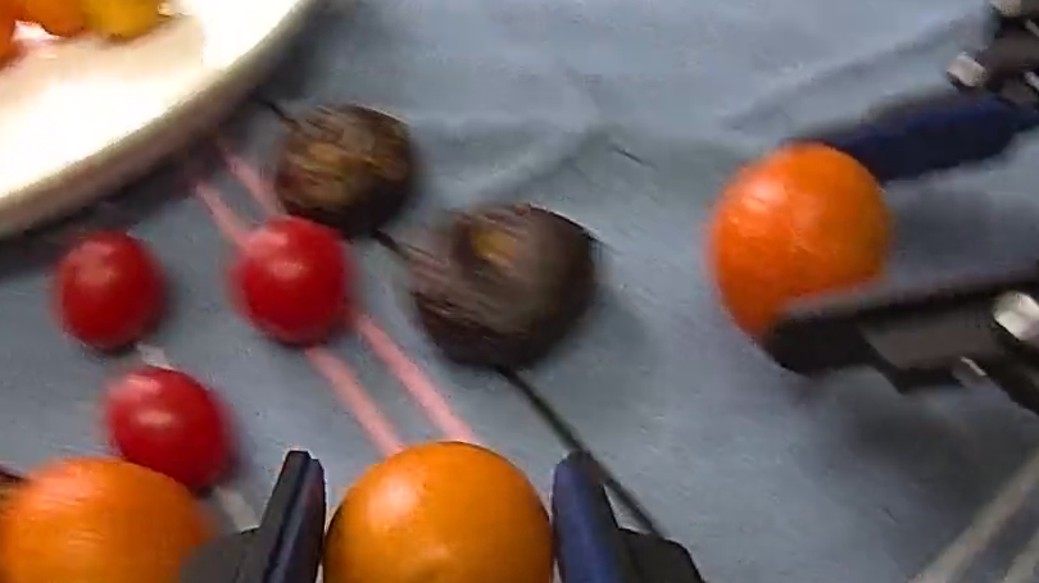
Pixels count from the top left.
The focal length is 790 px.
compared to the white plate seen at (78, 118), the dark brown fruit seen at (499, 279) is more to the right in this shot.
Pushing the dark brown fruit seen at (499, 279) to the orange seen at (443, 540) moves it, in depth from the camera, closer
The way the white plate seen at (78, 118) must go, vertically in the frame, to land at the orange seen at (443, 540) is down.
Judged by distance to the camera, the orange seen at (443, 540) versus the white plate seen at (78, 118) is closer.
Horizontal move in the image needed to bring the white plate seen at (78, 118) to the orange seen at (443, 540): right.
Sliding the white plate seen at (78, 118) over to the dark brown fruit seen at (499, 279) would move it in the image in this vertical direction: down.
